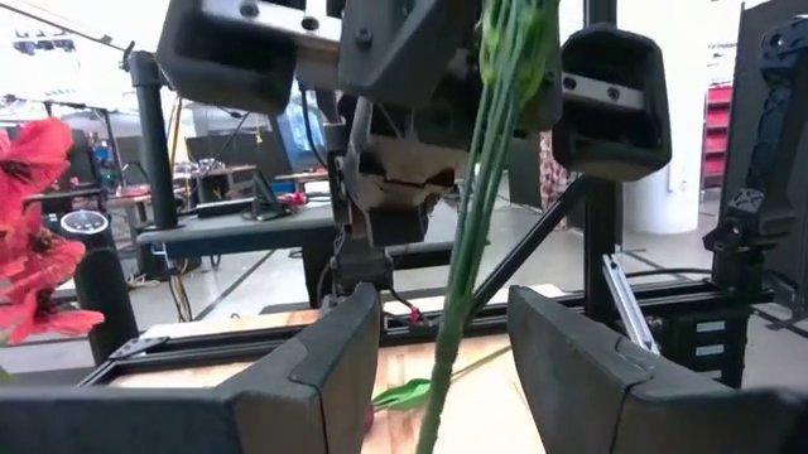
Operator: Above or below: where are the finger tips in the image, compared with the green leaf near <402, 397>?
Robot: above
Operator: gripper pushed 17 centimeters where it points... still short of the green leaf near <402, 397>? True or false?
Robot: true
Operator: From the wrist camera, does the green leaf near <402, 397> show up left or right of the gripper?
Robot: left
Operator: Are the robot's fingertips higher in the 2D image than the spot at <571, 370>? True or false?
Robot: true
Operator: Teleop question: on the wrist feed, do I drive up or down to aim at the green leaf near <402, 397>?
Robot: down
